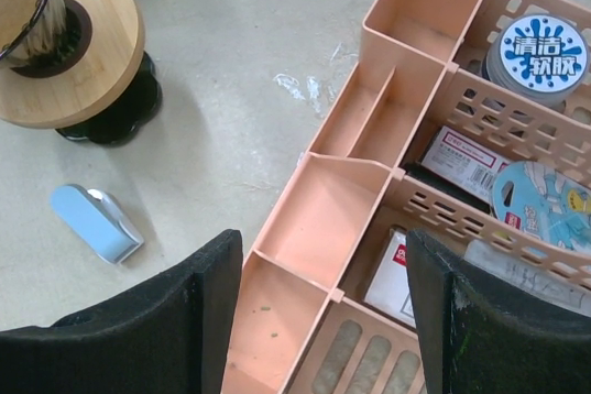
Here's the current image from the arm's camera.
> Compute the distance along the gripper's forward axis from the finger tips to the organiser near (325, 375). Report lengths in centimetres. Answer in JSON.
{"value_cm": 1.0}
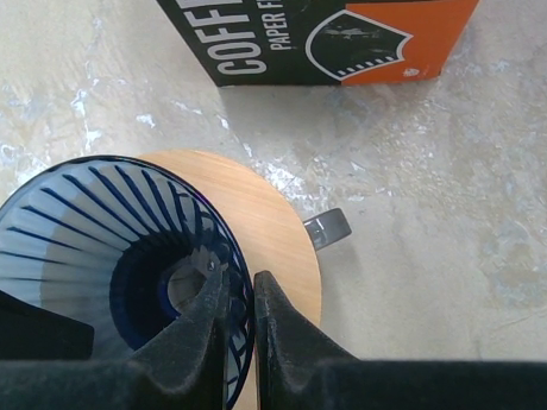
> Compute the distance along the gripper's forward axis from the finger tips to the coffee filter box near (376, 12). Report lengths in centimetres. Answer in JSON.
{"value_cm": 11.3}
